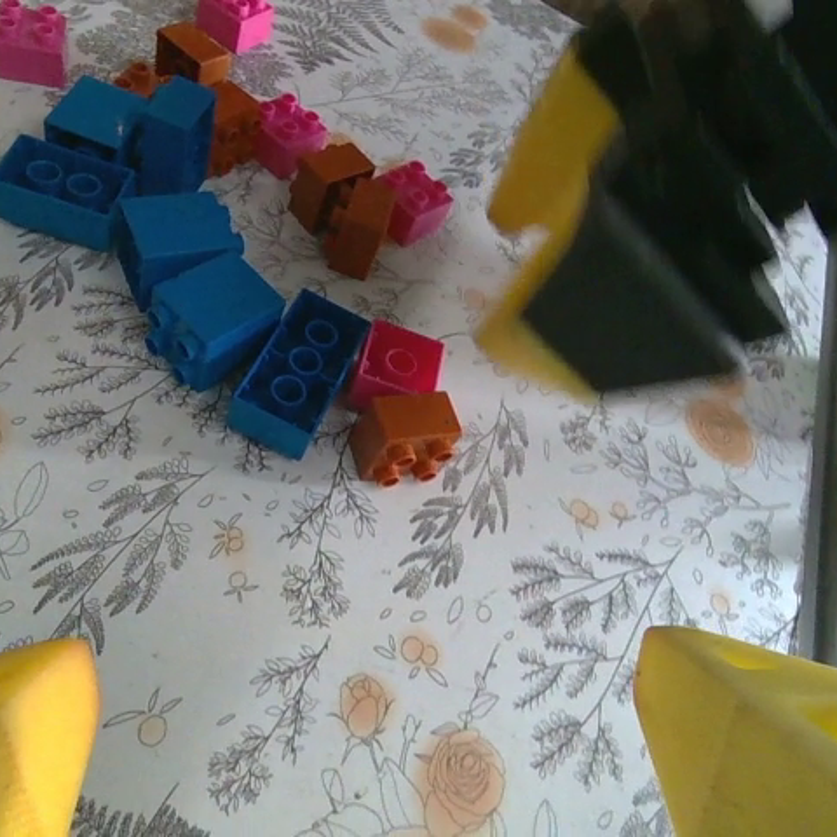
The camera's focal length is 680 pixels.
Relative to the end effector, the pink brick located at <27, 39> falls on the left.
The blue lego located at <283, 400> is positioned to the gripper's left.
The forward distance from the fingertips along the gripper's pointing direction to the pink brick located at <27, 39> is 0.291 m.
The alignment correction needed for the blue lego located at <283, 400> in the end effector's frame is 0.029 m left and 0.034 m down.
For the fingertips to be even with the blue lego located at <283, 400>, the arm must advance 0.166 m.
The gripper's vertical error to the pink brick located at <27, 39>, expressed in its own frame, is 0.095 m up.
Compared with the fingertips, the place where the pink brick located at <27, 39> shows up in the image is higher.
